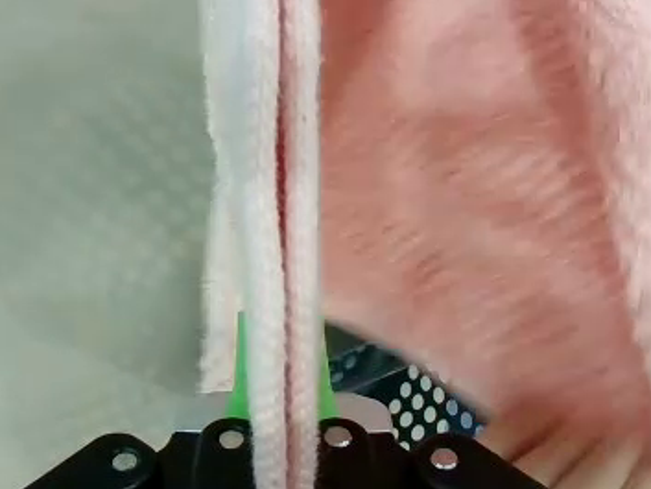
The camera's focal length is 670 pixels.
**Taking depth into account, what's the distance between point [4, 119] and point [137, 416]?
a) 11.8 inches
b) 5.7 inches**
a) 11.8 inches

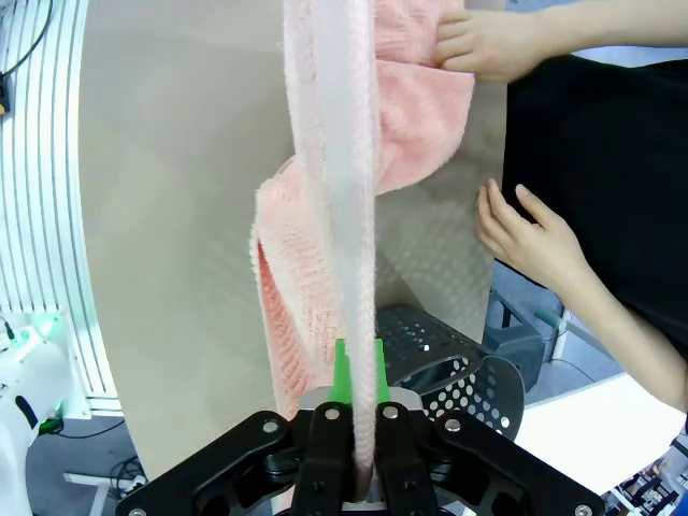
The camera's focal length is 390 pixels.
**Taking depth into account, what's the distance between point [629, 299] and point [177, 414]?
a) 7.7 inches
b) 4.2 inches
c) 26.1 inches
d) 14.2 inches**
c) 26.1 inches

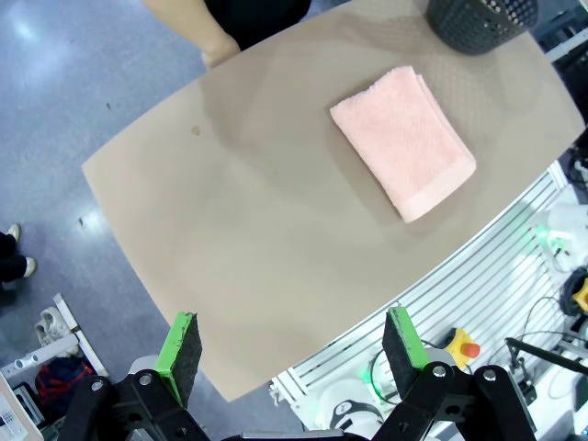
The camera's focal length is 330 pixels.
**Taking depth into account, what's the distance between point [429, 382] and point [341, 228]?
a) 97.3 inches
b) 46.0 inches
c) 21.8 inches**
c) 21.8 inches

